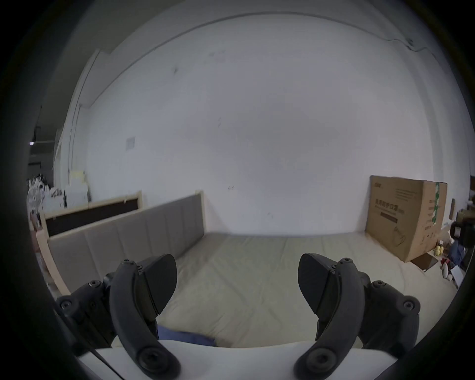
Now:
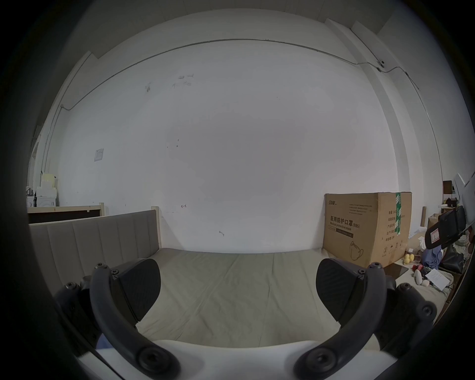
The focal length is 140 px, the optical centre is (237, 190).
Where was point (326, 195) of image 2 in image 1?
[371, 177]
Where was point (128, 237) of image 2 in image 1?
[176, 226]
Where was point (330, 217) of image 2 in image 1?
[375, 200]
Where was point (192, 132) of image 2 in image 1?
[234, 112]
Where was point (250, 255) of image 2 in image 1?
[299, 237]
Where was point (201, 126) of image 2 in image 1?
[242, 104]
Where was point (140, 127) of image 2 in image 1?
[173, 111]
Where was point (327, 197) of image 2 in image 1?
[372, 178]
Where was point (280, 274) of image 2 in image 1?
[331, 257]
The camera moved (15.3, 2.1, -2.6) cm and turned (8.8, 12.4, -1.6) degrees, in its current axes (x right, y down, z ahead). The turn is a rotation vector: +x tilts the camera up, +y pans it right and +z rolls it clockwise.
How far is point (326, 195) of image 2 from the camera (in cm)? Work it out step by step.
In image 1: (371, 177)
Lens distortion: too large to triangulate
Depth ≈ 109.8 cm
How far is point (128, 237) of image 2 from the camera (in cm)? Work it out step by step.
In image 1: (176, 226)
Lens distortion: too large to triangulate
Depth ≈ 71.1 cm
